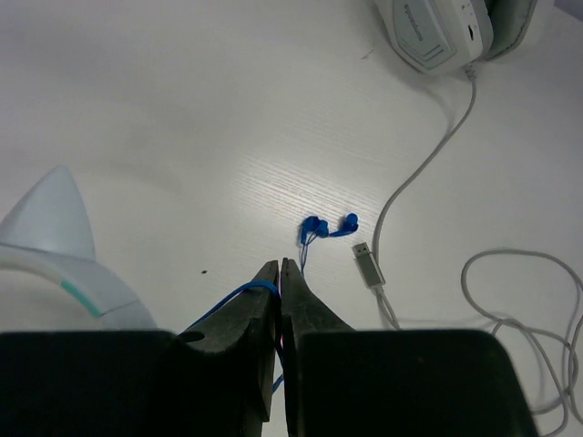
Prompt: How far off is the big grey-white headphones at (437,31) from the point at (514,21)? Give it in millimetres. Roughly is fine.
Response: ~85 mm.

Prompt: What depth would a depth sensor at the camera report for the big grey-white headphones at (437,31)? Give it in millimetres. Roughly is fine.
Response: ~346 mm.

Prompt: the point at (127,100) further than 140 mm from cam
True or false?
Response: True.

